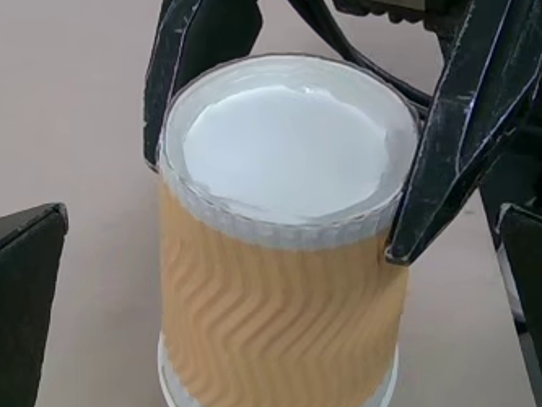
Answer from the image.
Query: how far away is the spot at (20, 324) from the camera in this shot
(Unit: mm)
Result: 79mm
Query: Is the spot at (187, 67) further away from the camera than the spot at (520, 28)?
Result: yes
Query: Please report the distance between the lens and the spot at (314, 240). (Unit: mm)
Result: 106mm
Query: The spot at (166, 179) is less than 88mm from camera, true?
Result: no
